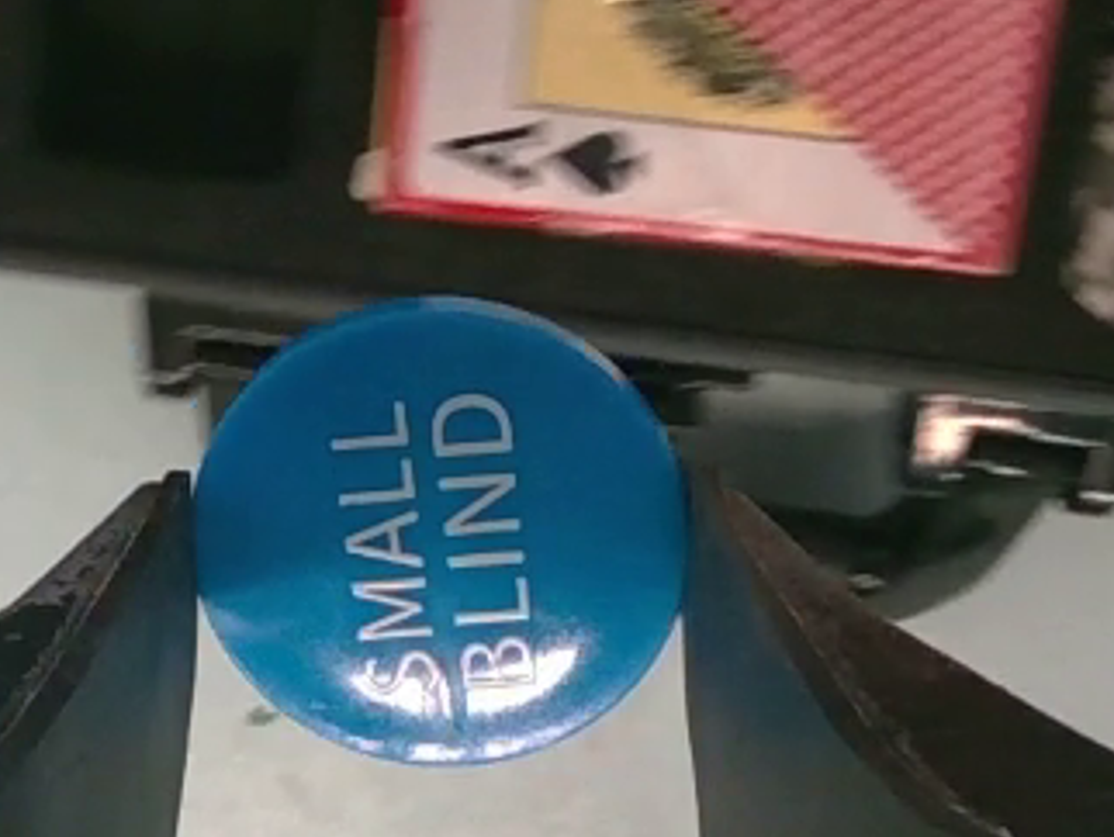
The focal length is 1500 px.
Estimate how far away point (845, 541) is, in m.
0.261
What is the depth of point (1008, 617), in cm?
28.7
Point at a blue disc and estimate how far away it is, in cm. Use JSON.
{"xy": [441, 517], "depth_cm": 13.9}
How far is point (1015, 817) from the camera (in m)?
0.073
